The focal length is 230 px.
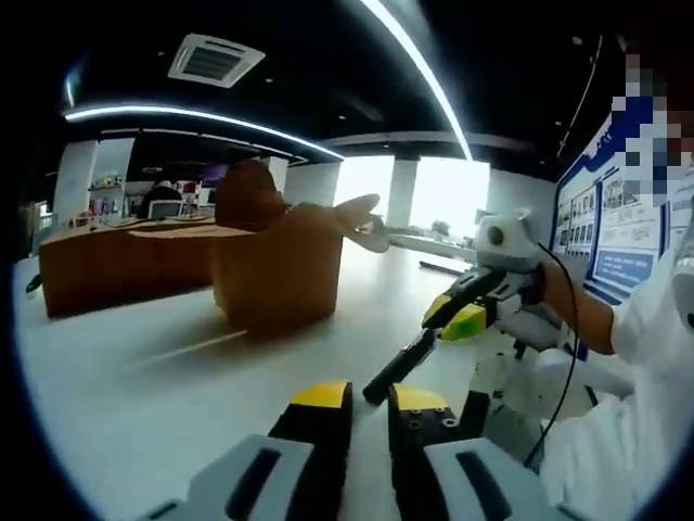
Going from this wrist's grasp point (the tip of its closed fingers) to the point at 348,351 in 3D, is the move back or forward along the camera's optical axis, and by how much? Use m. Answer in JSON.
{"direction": "forward", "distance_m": 0.047}

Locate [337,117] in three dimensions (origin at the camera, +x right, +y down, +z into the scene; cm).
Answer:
(-46.3, -295.2, 341.7)

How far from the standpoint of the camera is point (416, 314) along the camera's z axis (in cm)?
26.9

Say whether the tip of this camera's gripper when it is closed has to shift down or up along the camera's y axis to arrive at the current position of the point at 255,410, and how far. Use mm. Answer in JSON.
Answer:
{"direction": "down", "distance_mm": 19}

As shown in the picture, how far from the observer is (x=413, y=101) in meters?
2.636

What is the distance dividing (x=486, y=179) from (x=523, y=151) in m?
1.084

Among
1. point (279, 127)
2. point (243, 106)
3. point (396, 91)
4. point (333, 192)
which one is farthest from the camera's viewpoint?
point (333, 192)

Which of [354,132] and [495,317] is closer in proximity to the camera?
[495,317]

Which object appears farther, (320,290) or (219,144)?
(219,144)

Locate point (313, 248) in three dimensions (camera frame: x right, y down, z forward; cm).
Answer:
(-4.1, -2.6, 18.5)

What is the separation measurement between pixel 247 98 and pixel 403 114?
8.550 ft

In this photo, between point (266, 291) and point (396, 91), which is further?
point (396, 91)

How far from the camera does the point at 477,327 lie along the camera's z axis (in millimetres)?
189

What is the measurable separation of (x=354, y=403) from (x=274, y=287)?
0.107 metres

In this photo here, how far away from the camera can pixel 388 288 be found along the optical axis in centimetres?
36.1

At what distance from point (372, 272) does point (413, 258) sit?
0.341m

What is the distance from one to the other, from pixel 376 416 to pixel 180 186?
6.255 meters

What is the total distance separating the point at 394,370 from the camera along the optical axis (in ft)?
0.445

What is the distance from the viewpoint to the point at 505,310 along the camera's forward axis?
7.81 inches

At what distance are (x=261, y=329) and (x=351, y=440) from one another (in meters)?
0.124

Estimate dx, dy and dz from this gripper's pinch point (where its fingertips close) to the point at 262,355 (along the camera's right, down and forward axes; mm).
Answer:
(-68, 4, 21)

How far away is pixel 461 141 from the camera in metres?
3.107

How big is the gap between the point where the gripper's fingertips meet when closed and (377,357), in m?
0.048

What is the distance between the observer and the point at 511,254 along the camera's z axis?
221 mm

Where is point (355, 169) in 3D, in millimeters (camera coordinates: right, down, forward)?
(-182, -2507, 4833)

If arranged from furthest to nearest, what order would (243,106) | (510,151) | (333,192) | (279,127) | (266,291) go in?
(333,192), (279,127), (510,151), (243,106), (266,291)

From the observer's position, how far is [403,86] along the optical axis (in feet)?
7.392
